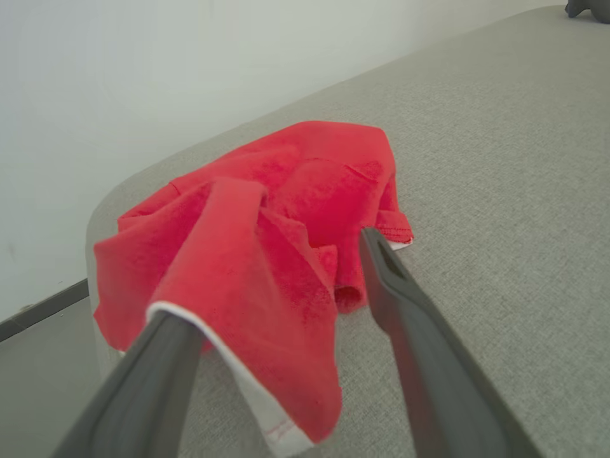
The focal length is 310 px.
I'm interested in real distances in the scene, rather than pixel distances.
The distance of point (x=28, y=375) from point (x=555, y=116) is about 982 mm.
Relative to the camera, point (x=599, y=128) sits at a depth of 317 mm.
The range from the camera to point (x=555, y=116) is 341 mm.
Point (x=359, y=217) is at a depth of 196 mm.
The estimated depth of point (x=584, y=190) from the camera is 262 mm.
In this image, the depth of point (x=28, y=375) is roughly 599 mm.
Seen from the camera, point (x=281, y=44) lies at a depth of 686 mm.
